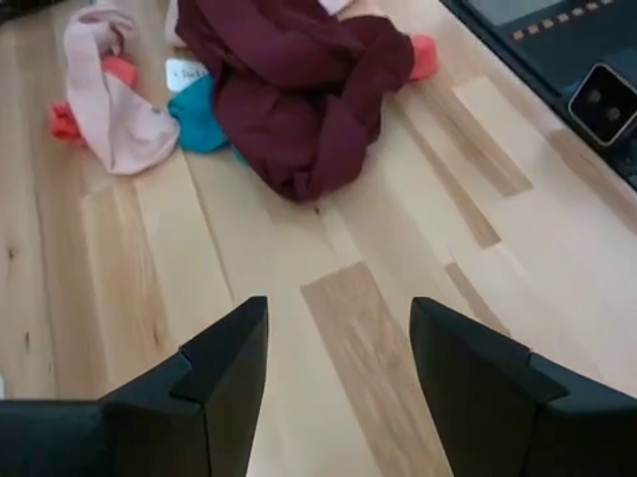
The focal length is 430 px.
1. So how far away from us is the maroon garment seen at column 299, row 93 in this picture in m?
That's 0.337 m.
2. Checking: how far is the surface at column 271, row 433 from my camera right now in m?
That's 0.237 m.
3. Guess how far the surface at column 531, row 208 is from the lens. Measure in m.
Around 0.293 m.
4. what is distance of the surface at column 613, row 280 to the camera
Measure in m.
I'd estimate 0.264 m.
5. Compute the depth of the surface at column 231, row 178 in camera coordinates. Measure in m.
I'd say 0.328 m.
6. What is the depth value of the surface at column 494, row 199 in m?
About 0.299 m.
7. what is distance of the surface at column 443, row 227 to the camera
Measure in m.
Its depth is about 0.292 m.
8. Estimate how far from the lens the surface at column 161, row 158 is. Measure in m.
Around 0.341 m.
